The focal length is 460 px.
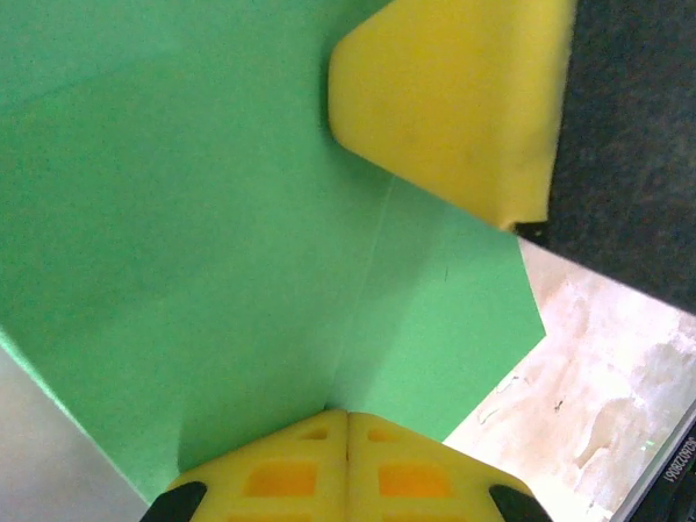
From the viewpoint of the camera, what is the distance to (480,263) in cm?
11.1

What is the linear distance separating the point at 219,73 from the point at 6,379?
48 millimetres

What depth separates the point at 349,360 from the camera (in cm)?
9.1

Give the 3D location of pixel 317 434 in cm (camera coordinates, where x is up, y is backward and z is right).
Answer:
(-3.1, -8.1, -0.5)

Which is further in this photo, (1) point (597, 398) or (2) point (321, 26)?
(1) point (597, 398)

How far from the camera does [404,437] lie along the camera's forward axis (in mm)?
78

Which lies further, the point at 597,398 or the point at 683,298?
the point at 597,398

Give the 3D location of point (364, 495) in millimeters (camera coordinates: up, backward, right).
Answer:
(-32, -61, 2)

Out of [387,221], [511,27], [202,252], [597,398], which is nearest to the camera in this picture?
[511,27]

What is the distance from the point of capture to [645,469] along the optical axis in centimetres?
25.8

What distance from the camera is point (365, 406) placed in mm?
98

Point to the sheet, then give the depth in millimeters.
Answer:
[213,219], 67 millimeters

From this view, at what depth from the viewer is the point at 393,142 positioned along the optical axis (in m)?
0.061

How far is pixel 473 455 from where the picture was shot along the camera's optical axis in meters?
0.131

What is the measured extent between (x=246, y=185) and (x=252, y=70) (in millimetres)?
16

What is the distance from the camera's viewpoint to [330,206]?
7.9 cm

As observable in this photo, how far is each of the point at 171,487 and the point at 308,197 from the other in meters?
0.048

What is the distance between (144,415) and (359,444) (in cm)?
3.4
